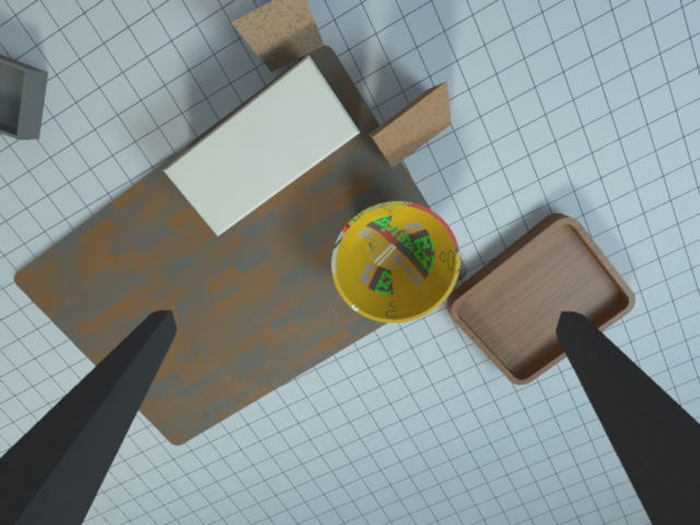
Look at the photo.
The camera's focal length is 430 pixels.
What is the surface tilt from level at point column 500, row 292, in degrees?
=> 0
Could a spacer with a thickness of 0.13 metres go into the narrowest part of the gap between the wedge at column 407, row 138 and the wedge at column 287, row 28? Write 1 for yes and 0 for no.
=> 0
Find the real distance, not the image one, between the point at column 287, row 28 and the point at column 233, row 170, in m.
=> 0.09
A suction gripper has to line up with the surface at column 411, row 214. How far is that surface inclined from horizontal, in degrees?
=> 61
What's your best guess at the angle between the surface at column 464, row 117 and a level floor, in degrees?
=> 0
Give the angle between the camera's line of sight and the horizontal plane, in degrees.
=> 72
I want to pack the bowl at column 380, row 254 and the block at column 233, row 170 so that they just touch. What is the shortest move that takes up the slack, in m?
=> 0.04
